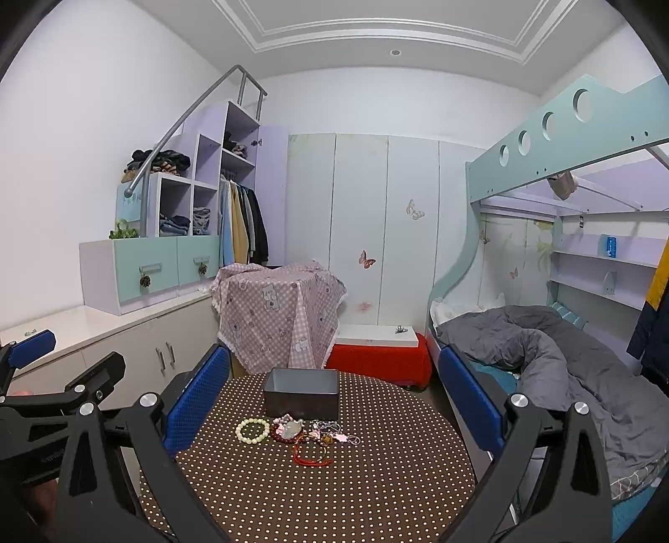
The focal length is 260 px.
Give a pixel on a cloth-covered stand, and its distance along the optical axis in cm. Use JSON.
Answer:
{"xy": [280, 309], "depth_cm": 122.8}

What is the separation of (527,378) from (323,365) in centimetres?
117.4

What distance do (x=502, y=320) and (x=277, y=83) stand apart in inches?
99.18

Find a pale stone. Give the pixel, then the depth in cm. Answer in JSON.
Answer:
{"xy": [289, 432], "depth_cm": 39.2}

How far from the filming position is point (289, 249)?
76.11 inches

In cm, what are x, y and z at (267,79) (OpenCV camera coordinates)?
(-58.0, -172.0, 178.3)

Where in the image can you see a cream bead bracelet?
(252,430)

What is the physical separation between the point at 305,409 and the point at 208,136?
1427mm

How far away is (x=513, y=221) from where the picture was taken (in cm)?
163.7

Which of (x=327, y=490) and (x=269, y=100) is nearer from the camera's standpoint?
(x=327, y=490)

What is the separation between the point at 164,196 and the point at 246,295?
712 mm

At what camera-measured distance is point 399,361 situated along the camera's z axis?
62.05 inches

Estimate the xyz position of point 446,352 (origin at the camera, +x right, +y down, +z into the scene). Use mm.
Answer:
(50, 35, 102)

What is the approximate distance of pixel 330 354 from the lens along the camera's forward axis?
5.342 feet

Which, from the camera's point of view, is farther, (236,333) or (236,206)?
(236,206)

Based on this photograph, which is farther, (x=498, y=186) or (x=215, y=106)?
(x=215, y=106)

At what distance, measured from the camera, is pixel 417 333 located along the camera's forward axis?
6.163 ft

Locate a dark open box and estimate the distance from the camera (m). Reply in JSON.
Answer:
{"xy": [302, 394], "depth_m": 0.430}

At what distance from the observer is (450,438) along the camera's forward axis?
36.7cm

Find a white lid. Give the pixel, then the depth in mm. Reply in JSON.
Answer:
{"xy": [375, 336], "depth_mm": 1691}

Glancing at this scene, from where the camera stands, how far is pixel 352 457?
342 millimetres

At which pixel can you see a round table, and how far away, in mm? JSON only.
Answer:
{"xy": [376, 492], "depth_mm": 264}

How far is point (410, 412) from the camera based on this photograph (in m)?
0.460
